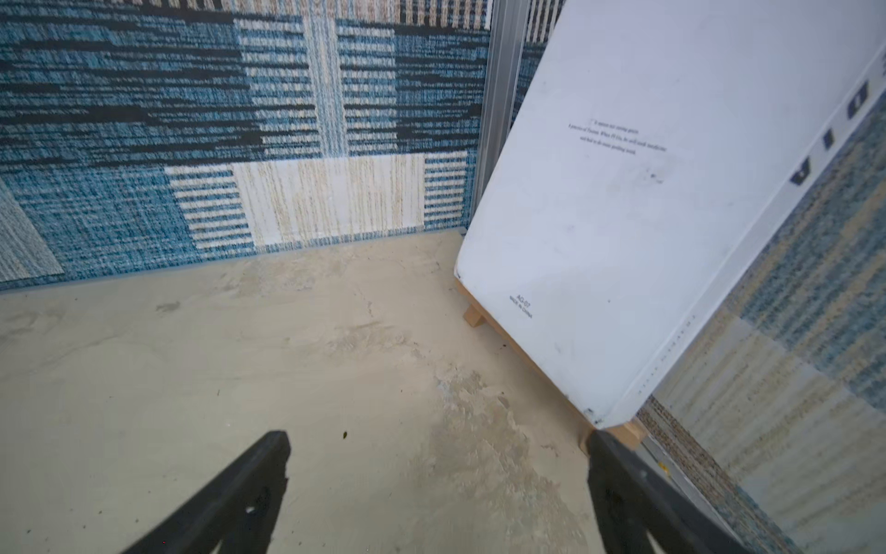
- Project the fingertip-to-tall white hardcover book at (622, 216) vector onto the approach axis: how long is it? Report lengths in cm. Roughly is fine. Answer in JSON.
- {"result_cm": 12}
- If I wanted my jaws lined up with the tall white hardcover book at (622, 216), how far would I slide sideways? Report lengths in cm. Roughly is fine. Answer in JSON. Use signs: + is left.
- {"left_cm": -11}
